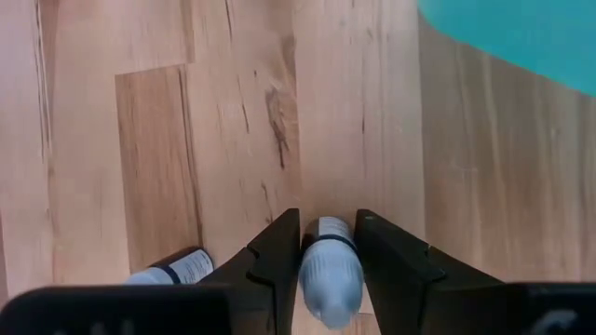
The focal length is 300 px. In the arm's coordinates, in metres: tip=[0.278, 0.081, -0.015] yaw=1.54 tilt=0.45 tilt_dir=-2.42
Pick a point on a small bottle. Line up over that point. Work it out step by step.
Small bottle: pixel (330, 275)
Where the gripper would land: (331, 220)
Gap right in the picture ~ 0.007 m
Gap up in the picture ~ -0.008 m
Picture right, in the arm's axes = (cos(yaw), sin(yaw)) = (cos(1.54), sin(1.54)) = (0.031, 1.000)
Picture up, in the arm's axes = (-sin(yaw), cos(yaw)) = (-1.000, 0.031)
Move = gap right * picture right + gap up * picture up = 0.007 * (0.031, 1.000) + (-0.008) * (-1.000, 0.031) = (0.008, 0.007) m
Goal = tip + move = (0.278, 0.081) + (0.008, 0.007) = (0.286, 0.088) m
Length of the move = sqrt(0.008**2 + 0.007**2) = 0.011 m
Already lined up (within 0.02 m)? 0.011 < 0.02, so yes
